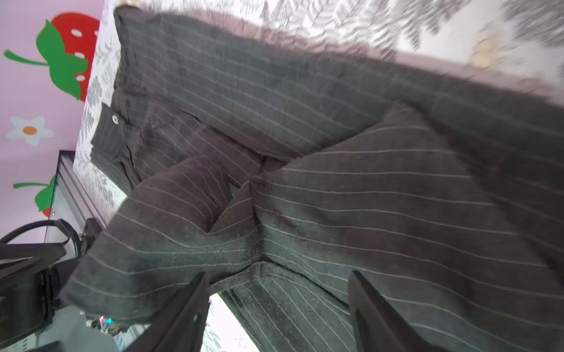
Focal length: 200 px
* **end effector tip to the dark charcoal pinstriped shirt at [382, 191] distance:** 0.074 metres
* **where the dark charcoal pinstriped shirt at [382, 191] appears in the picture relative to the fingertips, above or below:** above
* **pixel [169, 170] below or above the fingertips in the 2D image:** above
